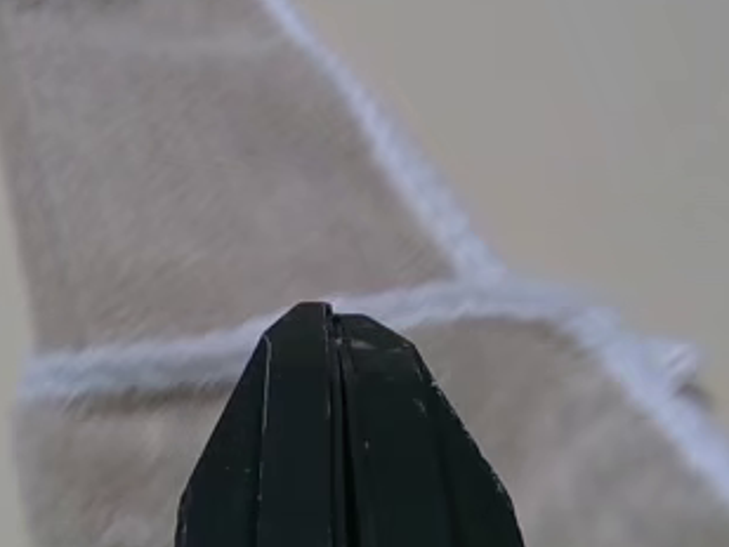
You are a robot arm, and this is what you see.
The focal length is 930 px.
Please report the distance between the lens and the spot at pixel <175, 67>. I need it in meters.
Maybe 0.320 meters.
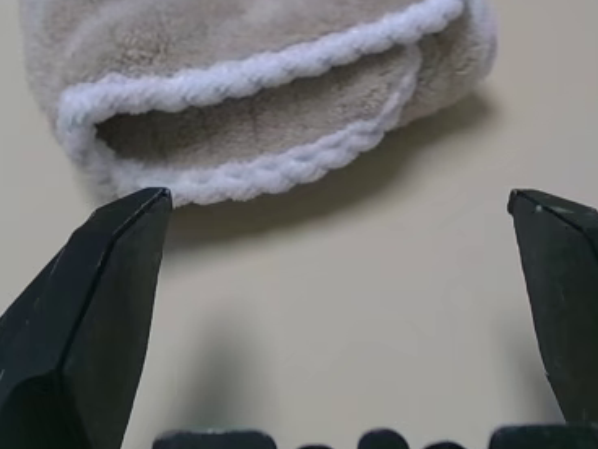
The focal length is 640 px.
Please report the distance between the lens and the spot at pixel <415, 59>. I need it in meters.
Maybe 0.180 meters.
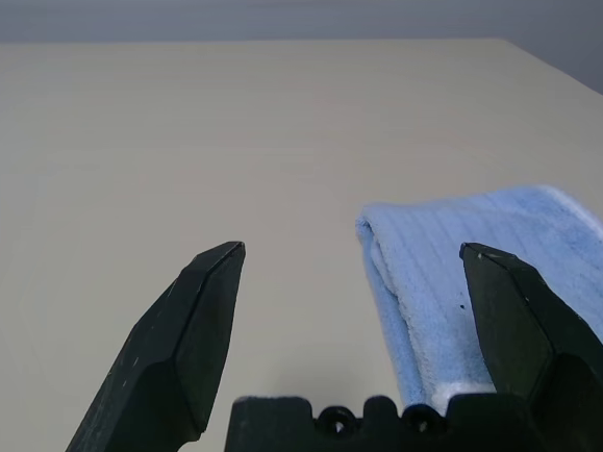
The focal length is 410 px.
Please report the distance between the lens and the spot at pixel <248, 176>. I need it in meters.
Maybe 0.372 meters.
